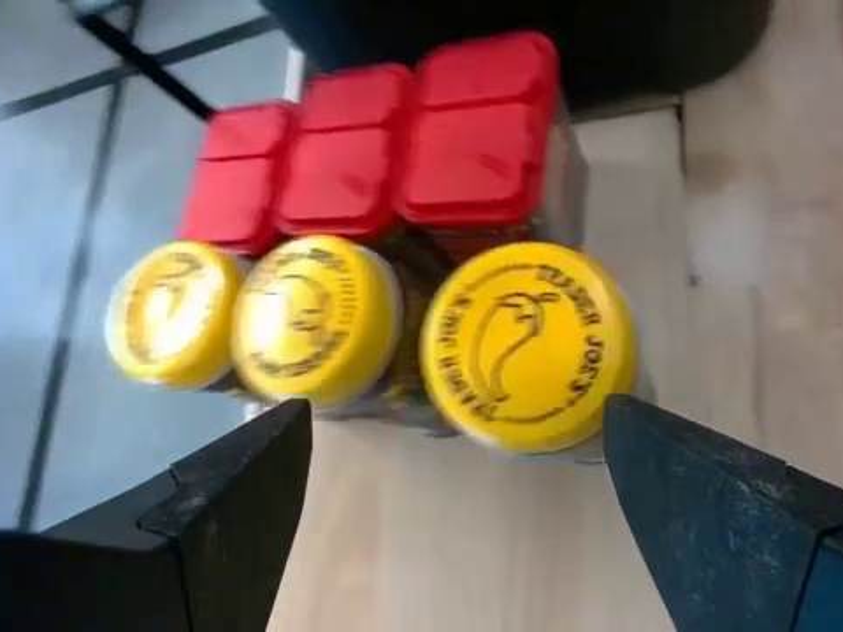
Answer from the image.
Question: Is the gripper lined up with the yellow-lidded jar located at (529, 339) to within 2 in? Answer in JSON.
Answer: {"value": true}

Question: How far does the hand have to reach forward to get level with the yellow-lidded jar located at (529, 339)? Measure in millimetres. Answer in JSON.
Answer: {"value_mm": 23}

